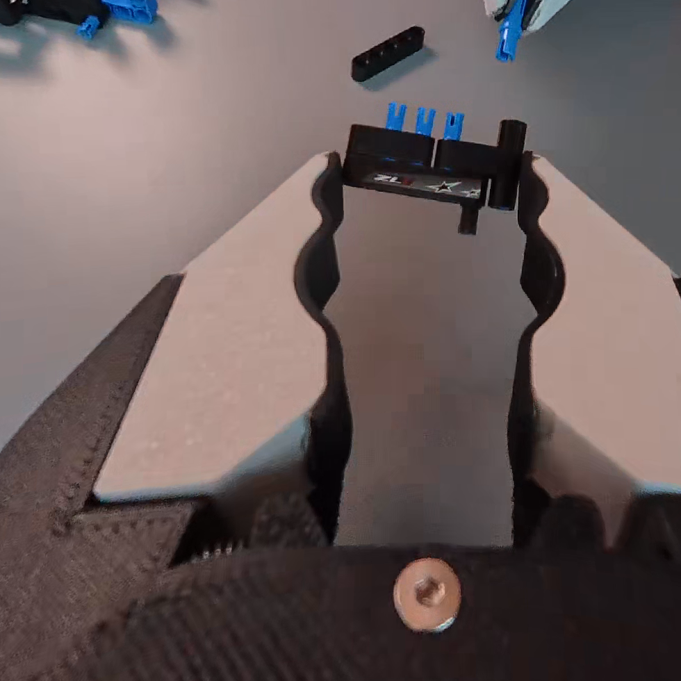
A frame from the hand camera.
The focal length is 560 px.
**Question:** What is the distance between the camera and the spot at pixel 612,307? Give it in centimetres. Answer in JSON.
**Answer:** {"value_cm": 8.2}

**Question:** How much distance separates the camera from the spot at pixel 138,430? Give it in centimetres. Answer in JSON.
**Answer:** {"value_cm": 7.8}

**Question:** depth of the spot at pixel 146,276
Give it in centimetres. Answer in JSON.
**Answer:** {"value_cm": 19.1}

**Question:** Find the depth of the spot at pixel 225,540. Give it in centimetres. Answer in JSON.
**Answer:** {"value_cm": 7.6}

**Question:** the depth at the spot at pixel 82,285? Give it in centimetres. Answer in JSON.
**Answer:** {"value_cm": 19.0}

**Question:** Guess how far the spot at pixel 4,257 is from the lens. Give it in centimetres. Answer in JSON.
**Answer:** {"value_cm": 19.3}

